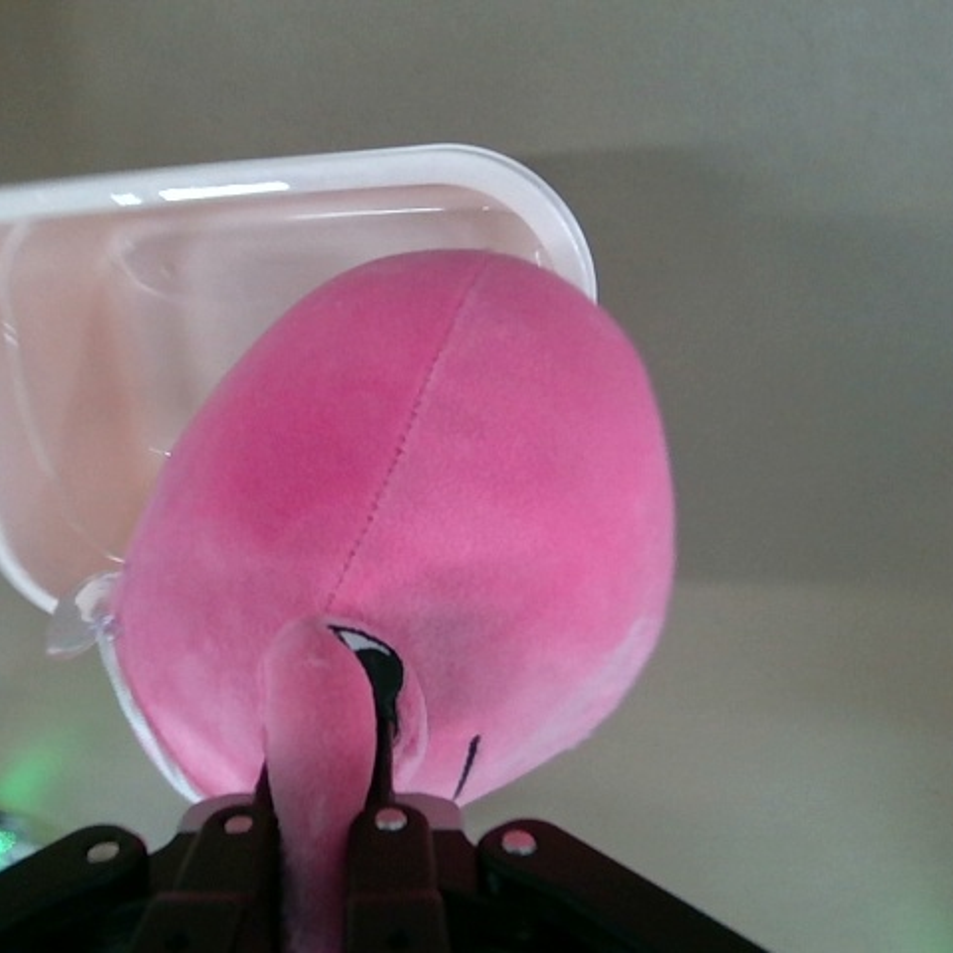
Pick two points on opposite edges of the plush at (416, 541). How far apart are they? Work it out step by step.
Actual span ≈ 15.5 cm
Edges: (159, 761), (636, 353)
Span in pixels = √((636 − 159)² + (761 − 353)²) = 628 px
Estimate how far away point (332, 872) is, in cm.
11.2
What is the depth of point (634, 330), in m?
0.419
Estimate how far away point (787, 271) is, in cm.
38.4
